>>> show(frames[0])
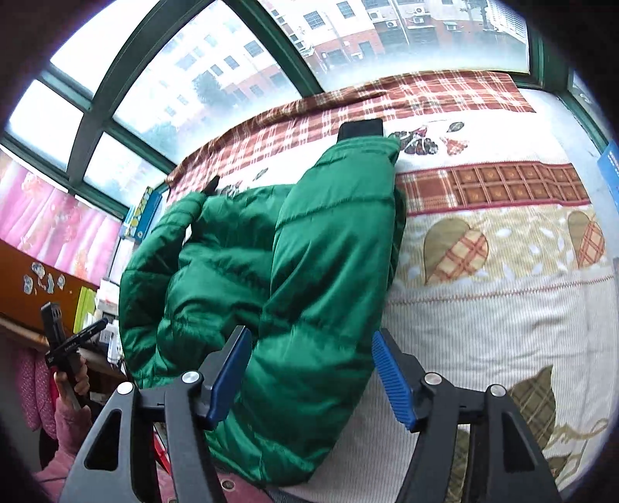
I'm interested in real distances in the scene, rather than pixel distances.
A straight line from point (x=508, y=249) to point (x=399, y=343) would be 0.17 m long.
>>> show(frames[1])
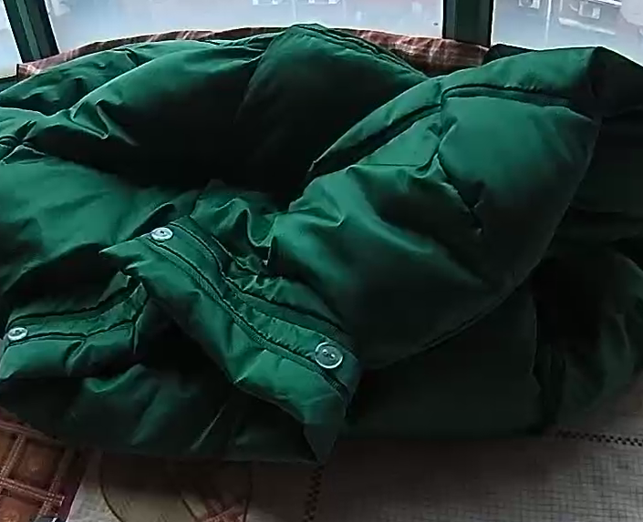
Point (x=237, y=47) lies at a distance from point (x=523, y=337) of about 0.22 m.
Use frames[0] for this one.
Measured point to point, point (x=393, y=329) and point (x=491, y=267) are 0.13 m apart.
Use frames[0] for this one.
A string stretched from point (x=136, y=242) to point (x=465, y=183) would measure 1.07 m.
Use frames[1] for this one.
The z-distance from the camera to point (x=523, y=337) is 0.22 m.
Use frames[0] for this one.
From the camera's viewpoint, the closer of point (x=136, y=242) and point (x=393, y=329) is point (x=393, y=329).
